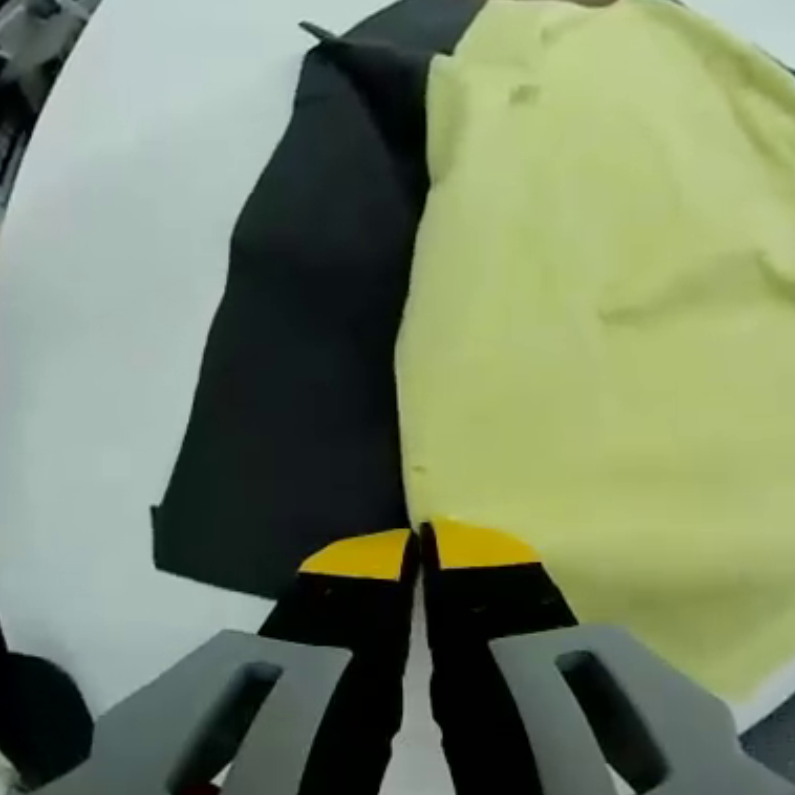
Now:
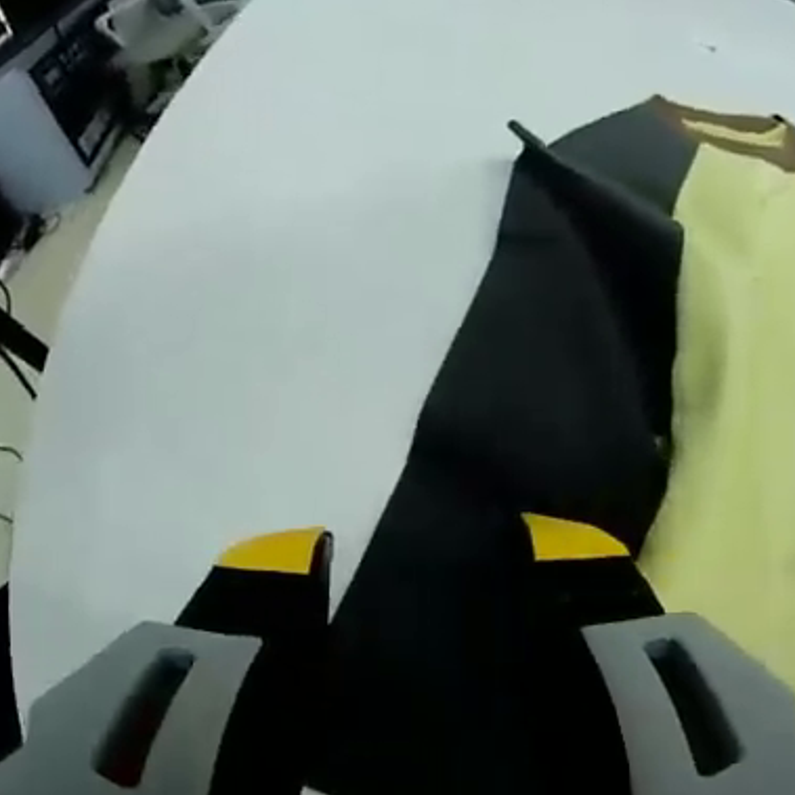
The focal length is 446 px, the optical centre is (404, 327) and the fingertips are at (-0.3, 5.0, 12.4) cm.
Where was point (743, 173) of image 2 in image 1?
[533, 12]
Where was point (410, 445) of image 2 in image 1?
[227, 267]
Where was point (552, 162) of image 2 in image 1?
[330, 42]
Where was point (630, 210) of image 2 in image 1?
[388, 56]
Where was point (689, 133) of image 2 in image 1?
out of view
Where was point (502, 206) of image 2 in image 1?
[296, 89]
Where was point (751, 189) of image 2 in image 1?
[538, 22]
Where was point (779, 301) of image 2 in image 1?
[565, 101]
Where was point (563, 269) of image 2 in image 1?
[345, 123]
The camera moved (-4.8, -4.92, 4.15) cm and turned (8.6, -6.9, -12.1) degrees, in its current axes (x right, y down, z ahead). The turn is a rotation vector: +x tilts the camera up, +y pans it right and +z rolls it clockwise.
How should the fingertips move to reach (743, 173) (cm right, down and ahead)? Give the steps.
Match in image 1: (533, 12)
Lens distortion: too large to triangulate
Depth by eye ≈ 18.4 cm
Right of the camera ≈ 19.0 cm
Down from the camera ≈ -8.6 cm
Offset = (right, down, depth) − fingertips = (19.0, -8.6, 18.4) − (-0.3, 5.0, 12.4) = (19.3, -13.6, 6.0) cm
Between the fingers? no
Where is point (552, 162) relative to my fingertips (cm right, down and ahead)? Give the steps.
Match in image 1: (330, 42)
Lens distortion: too large to triangulate
Depth by eye ≈ 17.0 cm
Right of the camera ≈ 6.2 cm
Down from the camera ≈ -6.9 cm
Offset = (right, down, depth) − fingertips = (6.2, -6.9, 17.0) − (-0.3, 5.0, 12.4) = (6.5, -11.9, 4.6) cm
Between the fingers? no
